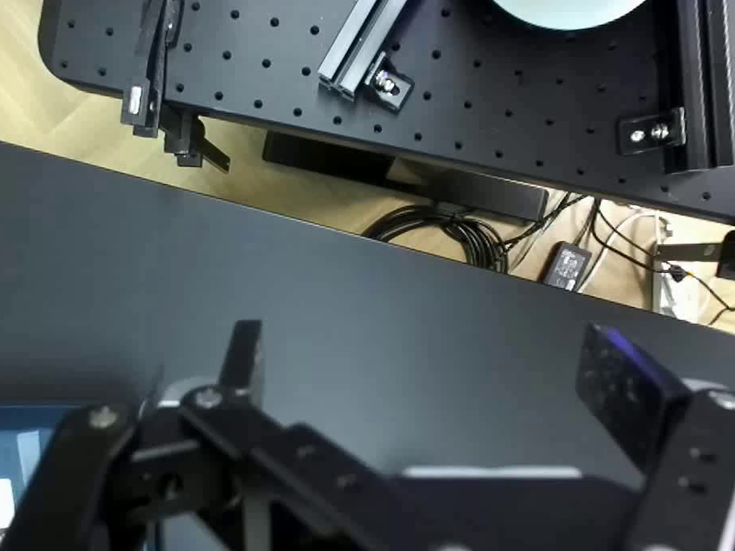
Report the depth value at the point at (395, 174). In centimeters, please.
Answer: 129.7
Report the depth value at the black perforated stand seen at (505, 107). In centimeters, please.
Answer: 44.4
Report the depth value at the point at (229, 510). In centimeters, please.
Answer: 10.9
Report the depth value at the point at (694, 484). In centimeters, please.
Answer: 9.0
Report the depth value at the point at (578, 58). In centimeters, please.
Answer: 44.2
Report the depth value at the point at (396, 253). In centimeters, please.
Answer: 53.0
